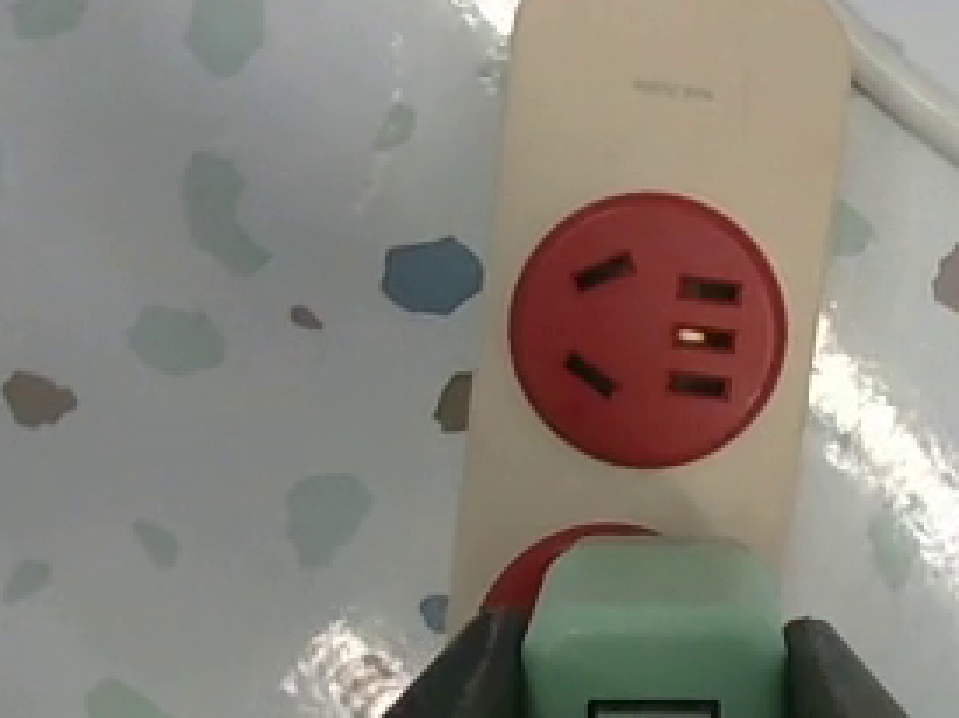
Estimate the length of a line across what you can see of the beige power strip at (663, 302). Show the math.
Real span ≈ 4.3 cm
Edge pixels: (489, 283), (812, 319)
Apparent span = √((812 - 489)² + (319 - 283)²) = 325 px
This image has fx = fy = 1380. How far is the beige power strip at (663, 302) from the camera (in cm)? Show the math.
Depth = focal length × real span / apparent span = 1380 × 4.3 / 325 = 18.3 cm
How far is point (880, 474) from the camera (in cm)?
21.7
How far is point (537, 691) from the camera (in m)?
0.130
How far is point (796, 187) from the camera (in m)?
0.183
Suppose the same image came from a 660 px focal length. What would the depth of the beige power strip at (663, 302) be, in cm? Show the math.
Depth = focal length × real span / apparent span = 660 × 4.3 / 325 = 8.7 cm
